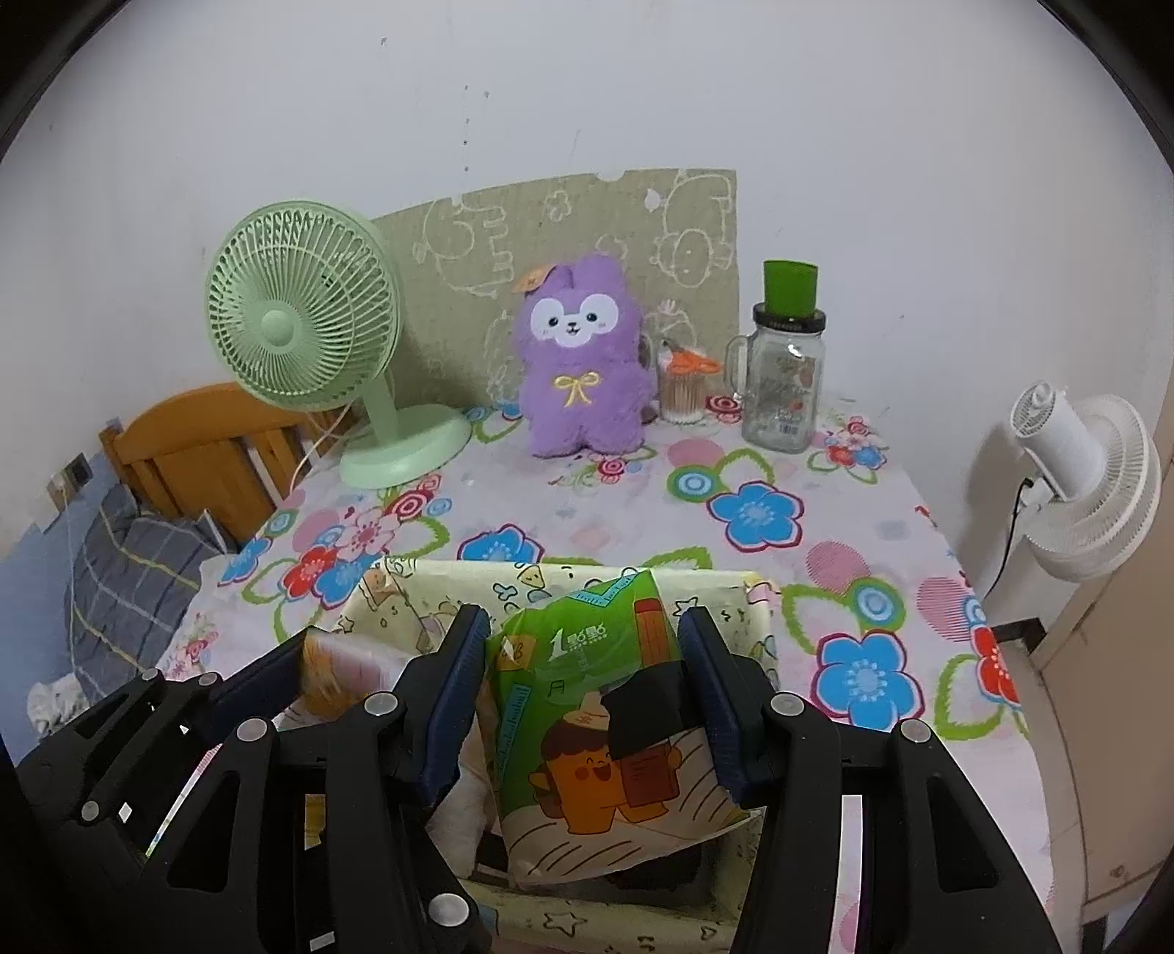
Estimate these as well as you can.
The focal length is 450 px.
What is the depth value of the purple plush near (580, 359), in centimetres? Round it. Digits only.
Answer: 42
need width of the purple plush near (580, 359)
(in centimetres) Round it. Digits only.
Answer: 13
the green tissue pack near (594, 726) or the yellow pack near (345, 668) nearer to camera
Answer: green tissue pack
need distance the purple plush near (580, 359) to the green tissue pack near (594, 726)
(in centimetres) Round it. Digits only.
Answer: 38
